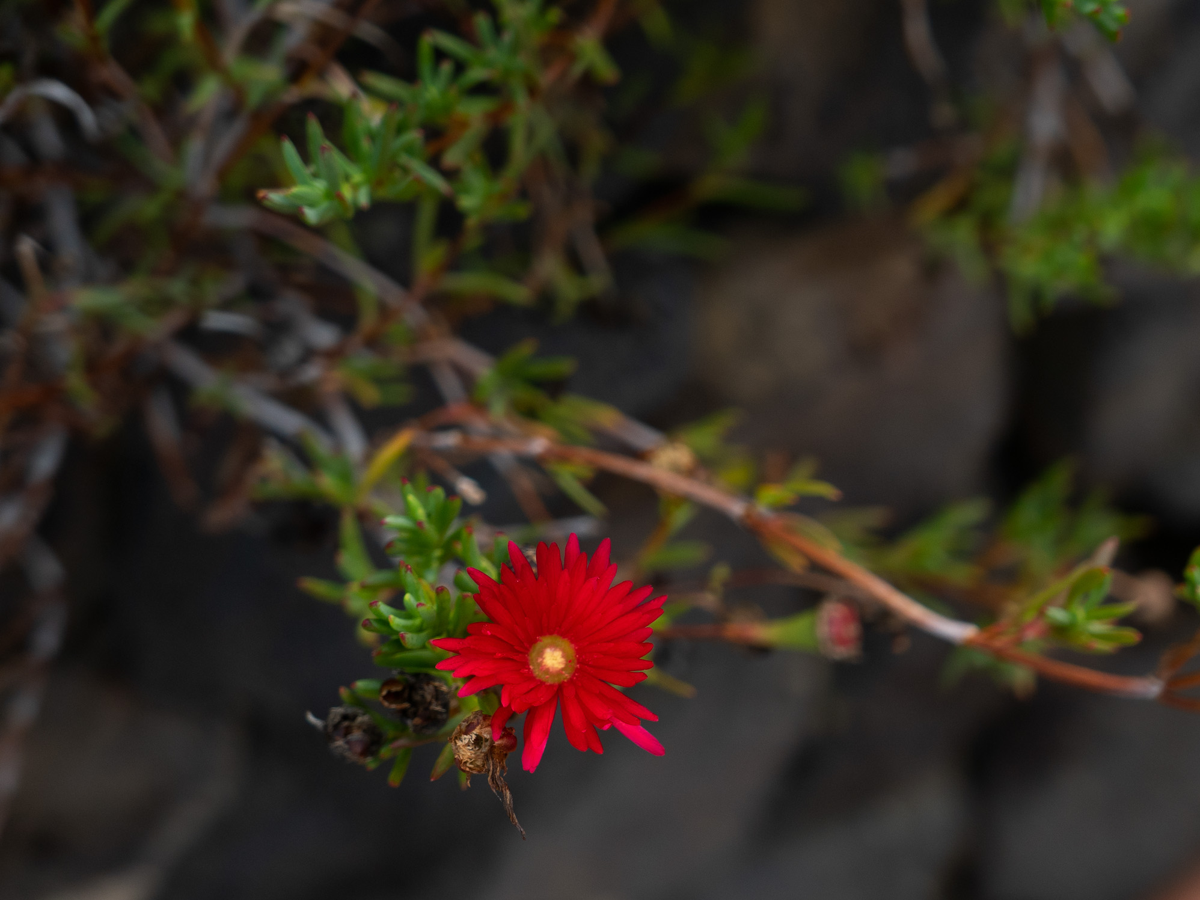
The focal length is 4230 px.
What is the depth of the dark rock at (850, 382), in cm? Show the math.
Edge pixels: (693, 361), (1009, 361)
Actual span ≈ 9.9 cm
Apparent span = 1009 - 693 = 316 px
Depth = focal length * actual span / apparent span = 4230 * 9.9 / 316 = 132.5 cm
